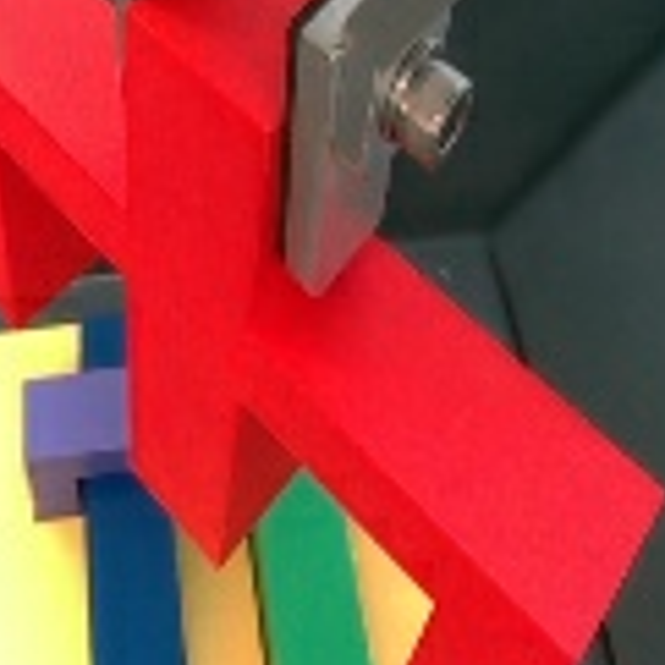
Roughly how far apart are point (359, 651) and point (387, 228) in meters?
0.237

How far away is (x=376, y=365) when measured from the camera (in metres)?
0.149

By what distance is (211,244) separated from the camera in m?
0.144

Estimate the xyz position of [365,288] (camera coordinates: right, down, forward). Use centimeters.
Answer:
(0.5, -0.6, 15.5)

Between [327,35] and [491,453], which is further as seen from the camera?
[491,453]

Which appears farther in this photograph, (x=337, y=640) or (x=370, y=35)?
(x=337, y=640)

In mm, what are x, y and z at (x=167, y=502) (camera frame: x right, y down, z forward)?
(-40, 31, 204)

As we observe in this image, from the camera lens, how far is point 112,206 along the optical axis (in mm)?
160

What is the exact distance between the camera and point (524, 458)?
0.145 metres

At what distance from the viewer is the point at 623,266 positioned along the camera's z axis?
0.483 meters

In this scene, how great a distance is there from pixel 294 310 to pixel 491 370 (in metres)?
0.035

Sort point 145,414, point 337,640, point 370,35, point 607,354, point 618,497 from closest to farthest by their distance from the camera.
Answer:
point 370,35 → point 618,497 → point 145,414 → point 337,640 → point 607,354

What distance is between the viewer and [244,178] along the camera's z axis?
0.131 meters

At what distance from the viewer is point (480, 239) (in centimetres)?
55.2

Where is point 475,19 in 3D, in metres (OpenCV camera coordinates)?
(0.073, -0.124, 0.467)

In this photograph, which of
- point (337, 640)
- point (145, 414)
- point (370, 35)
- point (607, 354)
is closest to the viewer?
point (370, 35)

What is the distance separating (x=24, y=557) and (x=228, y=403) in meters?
0.241

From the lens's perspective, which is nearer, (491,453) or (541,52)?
(491,453)

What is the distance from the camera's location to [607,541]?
0.141m

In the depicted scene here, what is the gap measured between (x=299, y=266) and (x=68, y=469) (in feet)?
0.789

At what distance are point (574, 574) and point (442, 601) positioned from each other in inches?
0.86

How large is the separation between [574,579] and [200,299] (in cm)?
7.1

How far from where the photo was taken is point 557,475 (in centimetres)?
14.5
